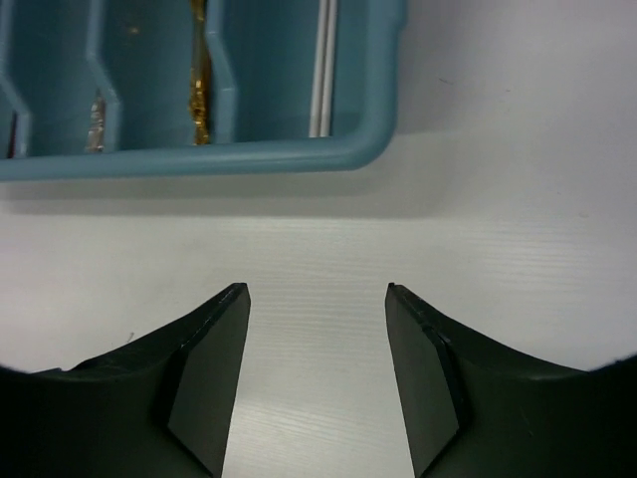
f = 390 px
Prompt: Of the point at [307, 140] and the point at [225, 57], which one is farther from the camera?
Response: point at [225, 57]

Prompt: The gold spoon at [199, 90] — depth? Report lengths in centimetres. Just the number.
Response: 36.0

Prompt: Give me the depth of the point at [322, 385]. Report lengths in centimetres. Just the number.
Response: 31.1

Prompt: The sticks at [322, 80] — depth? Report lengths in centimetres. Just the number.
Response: 32.6

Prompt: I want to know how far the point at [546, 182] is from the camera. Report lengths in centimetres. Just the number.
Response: 26.6

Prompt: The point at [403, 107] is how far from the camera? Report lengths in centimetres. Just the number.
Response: 30.6

